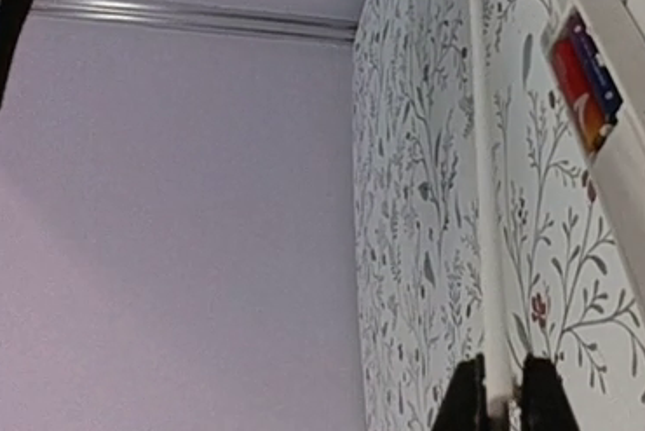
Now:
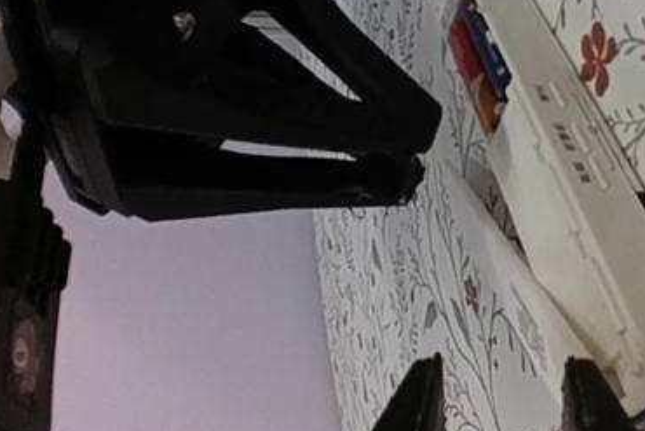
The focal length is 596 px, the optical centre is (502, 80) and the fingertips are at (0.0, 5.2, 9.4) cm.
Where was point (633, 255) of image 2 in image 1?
out of view
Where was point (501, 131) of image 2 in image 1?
[606, 153]
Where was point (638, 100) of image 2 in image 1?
out of view
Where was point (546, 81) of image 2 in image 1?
out of view
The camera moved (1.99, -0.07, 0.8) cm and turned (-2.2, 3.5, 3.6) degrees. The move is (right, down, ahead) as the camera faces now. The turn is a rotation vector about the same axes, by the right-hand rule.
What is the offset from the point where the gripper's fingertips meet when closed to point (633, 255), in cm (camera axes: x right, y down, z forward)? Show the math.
In image 1: out of view, so can't triangulate
Depth by eye ≈ 12.2 cm
Right of the camera ≈ 2.8 cm
Down from the camera ≈ 3.8 cm
From the fingertips = (right, down, depth) - fingertips = (2.8, 3.8, 12.2) - (0.0, 5.2, 9.4) = (2.8, -1.4, 2.8) cm
If I closed now, would that point be between the fingertips? no
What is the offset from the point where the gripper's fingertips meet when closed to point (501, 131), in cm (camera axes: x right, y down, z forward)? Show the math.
In image 1: (606, 153)
Lens distortion: small
With the camera's turn undone = (606, 153) rotated by (2.2, -3.5, -3.6) degrees = (572, 124)
Shift in x = 572 - 501 = 71 px
Pixels from centre = 572 - 502 = 70 px
Depth = (focal length × move right - pixels from centre × move ahead) / shift = (596 × 1.99 - 70 × 0.8) / 71 = (1186.04 - 56) / 71 = 1130.04 / 71 = 15.9 cm
Right of the camera = (x - centre x) × depth / focal length = (501 - 502) × 15.9 / 596 = 0.0 cm
Down from the camera = (y - centre y) × depth / focal length = (131 - 80) × 15.9 / 596 = 1.4 cm
From the fingertips = (right, down, depth) - fingertips = (0.0, 1.4, 15.9) - (0.0, 5.2, 9.4) = (0.0, -3.8, 6.5) cm
If I closed now, would that point be between the fingertips? no
